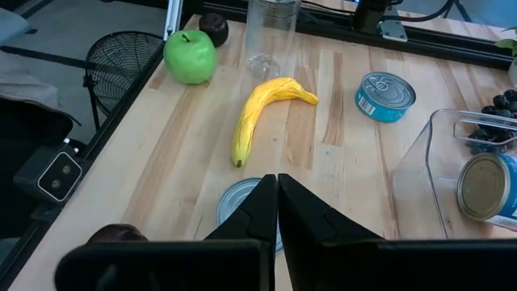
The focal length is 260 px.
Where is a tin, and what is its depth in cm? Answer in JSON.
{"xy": [384, 96], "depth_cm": 40.2}
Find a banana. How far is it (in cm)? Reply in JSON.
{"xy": [279, 89], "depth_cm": 39.5}
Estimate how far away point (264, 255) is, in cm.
3.5
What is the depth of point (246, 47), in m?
0.425
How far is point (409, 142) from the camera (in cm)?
39.1
